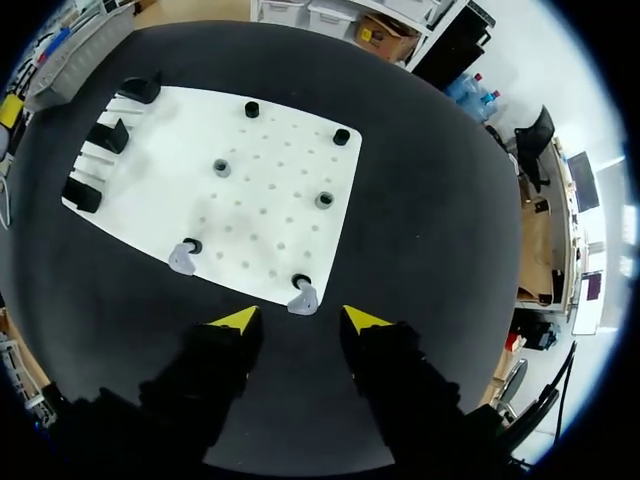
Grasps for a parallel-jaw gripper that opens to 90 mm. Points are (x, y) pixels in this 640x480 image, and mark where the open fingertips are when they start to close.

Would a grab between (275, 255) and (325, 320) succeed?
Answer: Yes

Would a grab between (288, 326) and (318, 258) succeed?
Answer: Yes

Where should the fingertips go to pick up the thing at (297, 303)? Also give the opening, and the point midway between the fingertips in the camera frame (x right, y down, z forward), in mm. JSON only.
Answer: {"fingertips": [[273, 281], [326, 300]], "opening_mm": 39, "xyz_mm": [-5, 39, 138]}

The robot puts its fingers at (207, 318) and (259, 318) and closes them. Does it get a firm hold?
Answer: No

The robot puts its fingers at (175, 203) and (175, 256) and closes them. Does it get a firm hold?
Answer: No

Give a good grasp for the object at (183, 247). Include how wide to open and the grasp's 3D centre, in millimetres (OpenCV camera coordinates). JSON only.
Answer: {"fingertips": [[190, 228], [190, 283]], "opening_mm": 38, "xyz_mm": [-80, 16, 128]}

